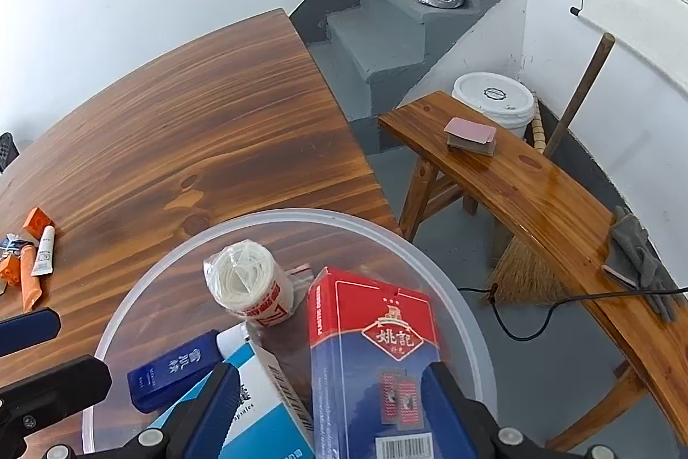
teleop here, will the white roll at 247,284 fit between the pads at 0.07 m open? Yes.
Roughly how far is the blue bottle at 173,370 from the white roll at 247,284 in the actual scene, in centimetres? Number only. 7
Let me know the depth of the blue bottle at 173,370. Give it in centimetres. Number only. 17
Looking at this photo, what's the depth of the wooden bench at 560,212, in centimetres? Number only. 54
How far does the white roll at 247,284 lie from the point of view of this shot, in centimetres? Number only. 17
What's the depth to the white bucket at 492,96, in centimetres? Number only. 94
